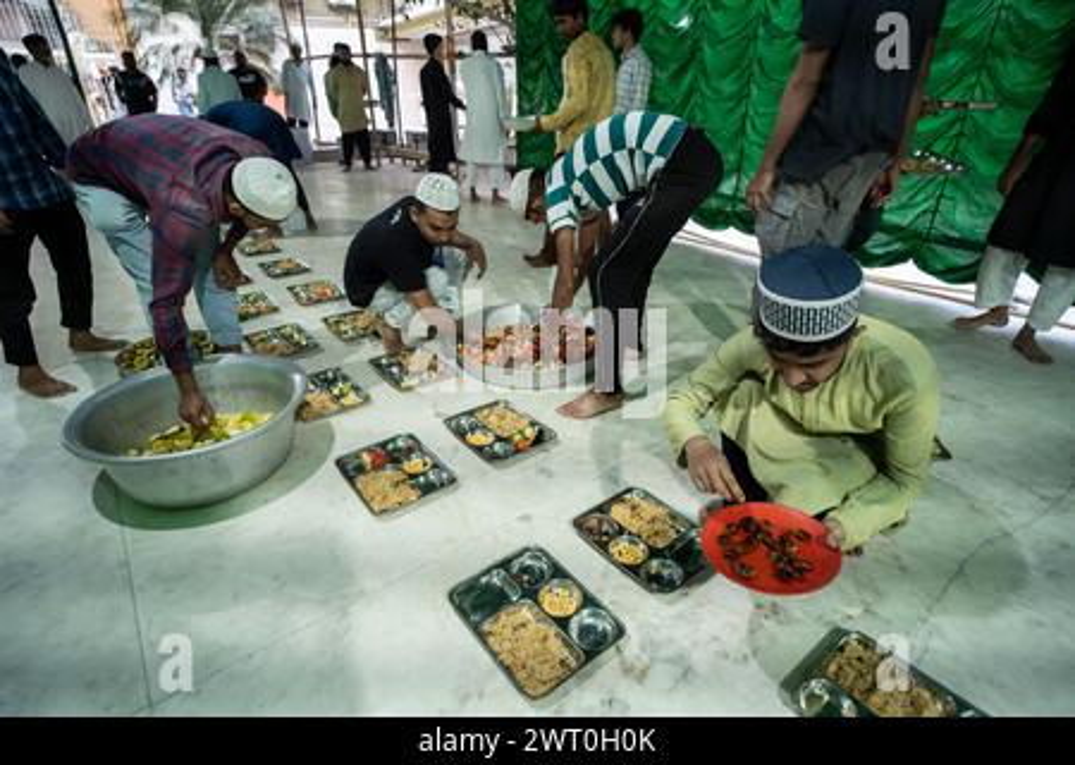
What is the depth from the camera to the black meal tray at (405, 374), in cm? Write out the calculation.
Opposite edges: (377, 374), (443, 370)
Real size across the line of sight ≈ 30.6 cm
Size in the image = √((443 - 377)² + (374 - 370)²) = 66 px
Focal length ≈ 580 px
Distance from the camera = focal length · real size / size in the image = 580 · 30.6 / 66 = 268.9 cm
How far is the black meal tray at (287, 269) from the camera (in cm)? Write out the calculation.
Opposite edges: (262, 271), (305, 263)
Real size across the line of sight ≈ 29.7 cm
Size in the image = √((305 - 262)² + (271 - 263)²) = 44 px
Distance from the camera = focal length · real size / size in the image = 580 · 29.7 / 44 = 391.5 cm
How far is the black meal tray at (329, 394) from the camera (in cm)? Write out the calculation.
Opposite edges: (298, 415), (368, 394)
Real size across the line of sight ≈ 33.0 cm
Size in the image = √((368 - 298)² + (415 - 394)²) = 73 px
Distance from the camera = focal length · real size / size in the image = 580 · 33.0 / 73 = 262.2 cm
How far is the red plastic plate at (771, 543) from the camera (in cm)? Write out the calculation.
Opposite edges: (700, 537), (842, 560)
Real size across the line of sight ≈ 33.4 cm
Size in the image = √((842 - 700)² + (560 - 537)²) = 144 px
Distance from the camera = focal length · real size / size in the image = 580 · 33.4 / 144 = 134.5 cm
